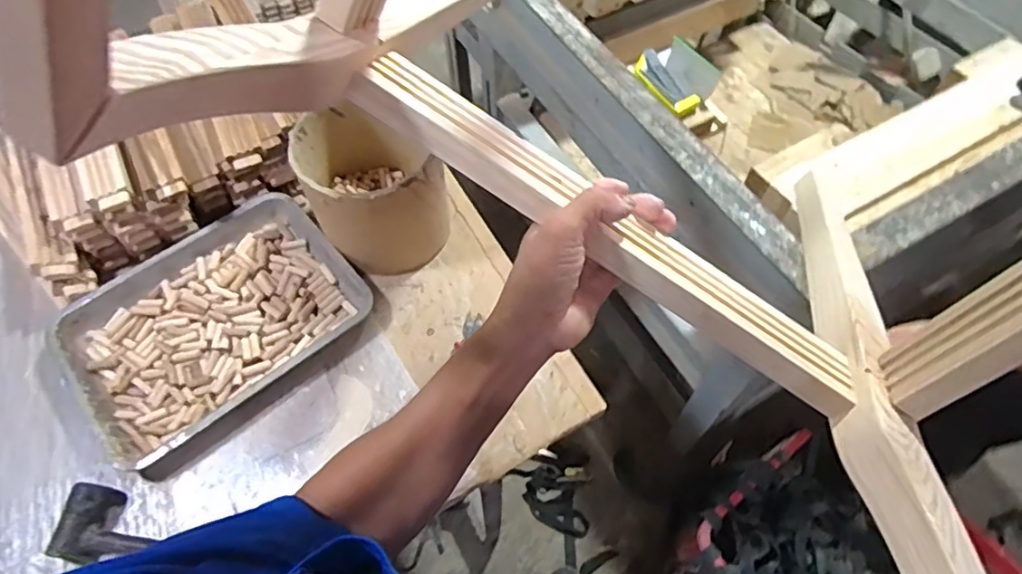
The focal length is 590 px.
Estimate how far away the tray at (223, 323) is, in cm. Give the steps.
Endpoints: (91, 417), (336, 249)
Actual span ~ 43.4 cm
Apparent span = sqrt((336 - 91)**2 + (417 - 249)**2) = 297 px
Depth = focal length * actual span / apparent span = 590 * 43.4 / 297 = 86.2 cm
